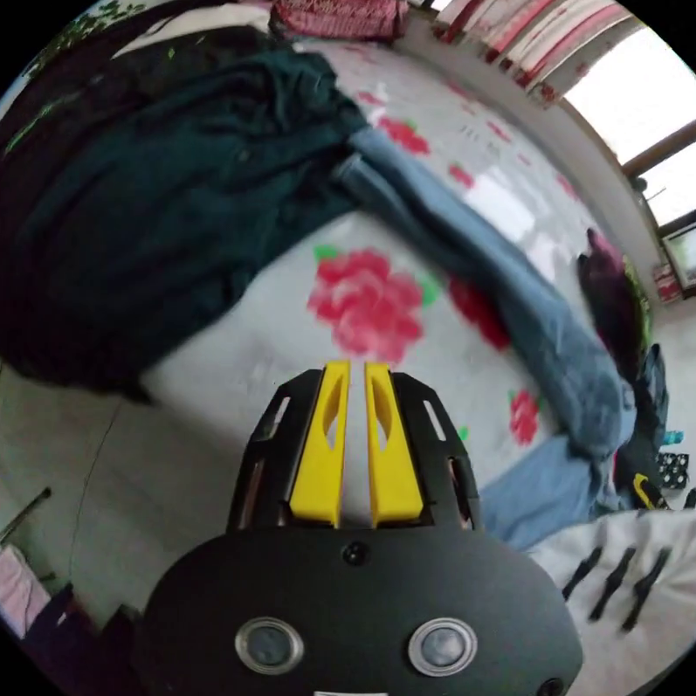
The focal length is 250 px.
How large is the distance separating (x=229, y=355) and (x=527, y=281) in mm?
349

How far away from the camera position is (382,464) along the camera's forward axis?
0.233 ft

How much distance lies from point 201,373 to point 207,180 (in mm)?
187

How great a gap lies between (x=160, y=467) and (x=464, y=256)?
14.95 inches

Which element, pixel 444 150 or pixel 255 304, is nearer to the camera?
pixel 255 304

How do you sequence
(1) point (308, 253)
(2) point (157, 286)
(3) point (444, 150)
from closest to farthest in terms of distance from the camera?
(2) point (157, 286)
(1) point (308, 253)
(3) point (444, 150)

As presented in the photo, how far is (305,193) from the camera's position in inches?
9.86

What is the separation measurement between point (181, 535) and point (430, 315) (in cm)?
33.7

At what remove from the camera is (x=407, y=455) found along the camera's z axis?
0.239 feet

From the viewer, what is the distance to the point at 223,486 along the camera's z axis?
17.1 cm

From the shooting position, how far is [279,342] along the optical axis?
21.0cm

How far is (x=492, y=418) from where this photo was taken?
26.7 centimetres

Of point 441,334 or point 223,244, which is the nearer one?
point 223,244

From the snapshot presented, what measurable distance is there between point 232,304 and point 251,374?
0.06 m

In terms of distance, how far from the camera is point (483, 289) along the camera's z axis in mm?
285

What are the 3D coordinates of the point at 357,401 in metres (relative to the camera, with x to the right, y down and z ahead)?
(0.009, 0.049, 0.224)

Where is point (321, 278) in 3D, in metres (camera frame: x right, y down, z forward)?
(-0.026, -0.070, 0.239)

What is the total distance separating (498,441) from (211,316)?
34.6 cm

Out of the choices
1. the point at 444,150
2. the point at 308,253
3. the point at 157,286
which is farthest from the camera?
the point at 444,150

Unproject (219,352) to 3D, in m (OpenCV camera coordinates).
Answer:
(-0.109, 0.002, 0.193)

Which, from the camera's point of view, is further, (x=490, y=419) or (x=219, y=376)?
(x=490, y=419)

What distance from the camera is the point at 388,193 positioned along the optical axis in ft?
0.82

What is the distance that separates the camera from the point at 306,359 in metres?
0.21
